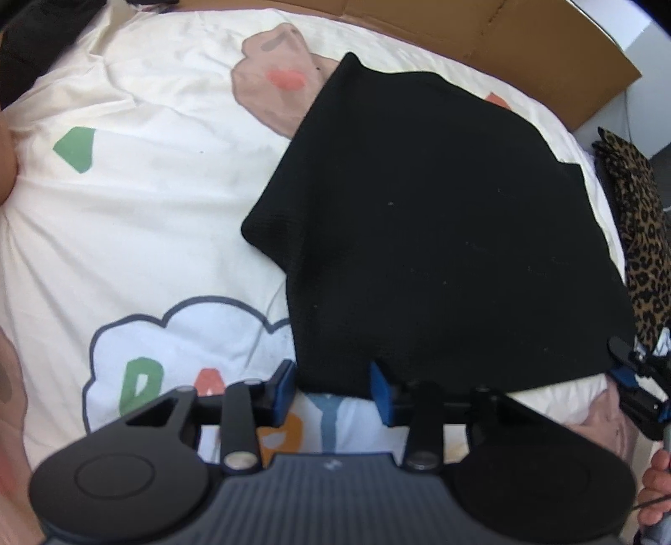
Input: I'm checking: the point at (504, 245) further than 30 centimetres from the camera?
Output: No.
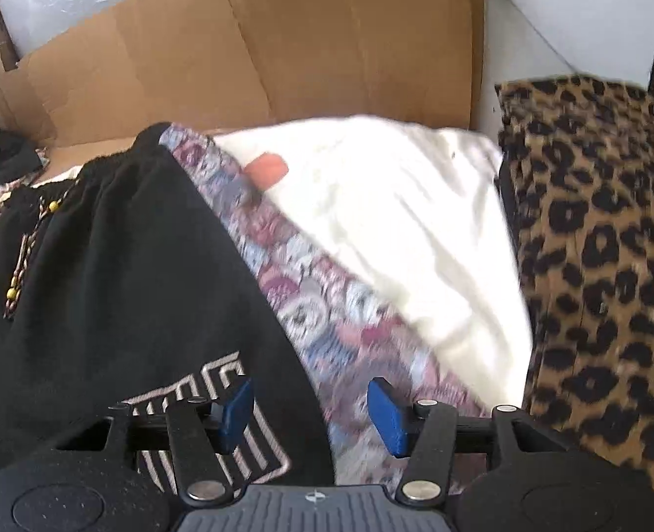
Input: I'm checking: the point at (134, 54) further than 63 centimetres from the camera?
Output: No.
